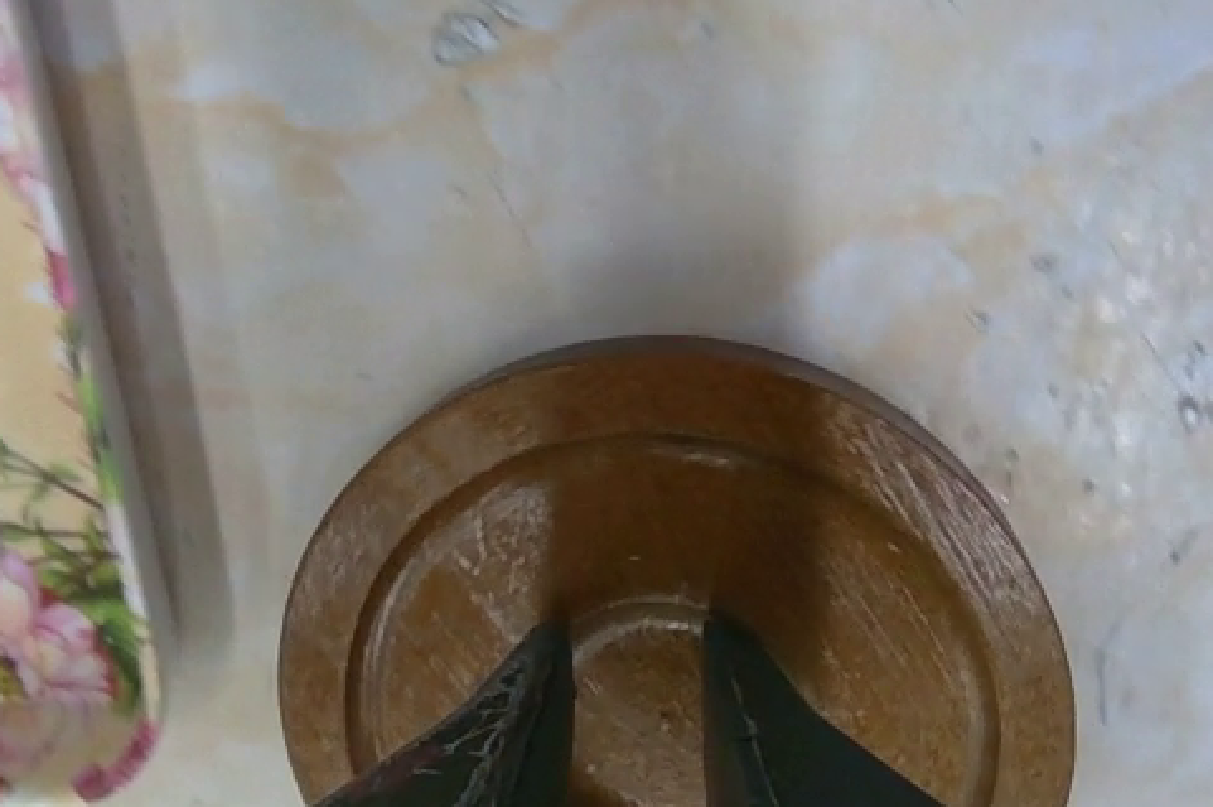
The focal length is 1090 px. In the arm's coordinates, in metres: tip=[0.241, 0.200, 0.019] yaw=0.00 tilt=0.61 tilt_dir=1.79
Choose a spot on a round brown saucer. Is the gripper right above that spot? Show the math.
Round brown saucer: at (656, 477)
Going straight down, the gripper lands at: (640, 641)
Offset right in the image: about 0.003 m
Offset up in the image: about 0.024 m
Image right, in the arm's axes = (cos(yaw), sin(yaw)) = (cos(0.00), sin(0.00)) = (1.000, 0.000)
Image up, in the arm's axes = (-sin(yaw), cos(yaw)) = (0.000, 1.000)
Move = offset right * image right + offset up * image up = 0.003 * (1.000, 0.000) + 0.024 * (0.000, 1.000) = (0.003, 0.024) m
Goal = tip + move = (0.241, 0.200) + (0.003, 0.024) = (0.244, 0.224) m
Length of the move = sqrt(0.003^2 + 0.024^2) = 0.024 m
Lined up (within 0.02 m)? 0.024 >= 0.02, so no
